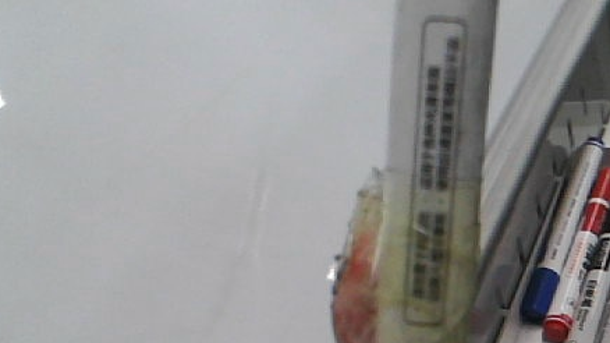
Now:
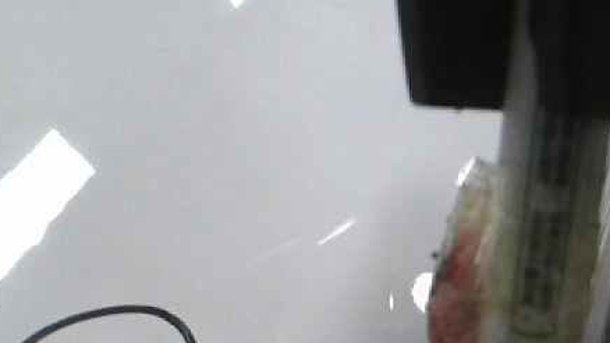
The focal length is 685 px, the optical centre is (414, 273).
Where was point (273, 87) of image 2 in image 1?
out of view
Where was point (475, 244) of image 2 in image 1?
moved
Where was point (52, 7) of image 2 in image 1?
out of view
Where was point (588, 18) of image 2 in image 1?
moved
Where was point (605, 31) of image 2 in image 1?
moved
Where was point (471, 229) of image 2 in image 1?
moved
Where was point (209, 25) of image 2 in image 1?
out of view
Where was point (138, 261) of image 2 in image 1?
out of view
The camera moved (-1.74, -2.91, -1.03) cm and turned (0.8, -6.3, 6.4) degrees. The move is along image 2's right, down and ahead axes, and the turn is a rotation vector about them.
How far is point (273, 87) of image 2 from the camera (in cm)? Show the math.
In image 1: out of view, so can't triangulate
Depth by eye: about 24.4 cm
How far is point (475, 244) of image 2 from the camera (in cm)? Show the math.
In image 1: it moved, so can't triangulate
Depth by eye: about 9.2 cm
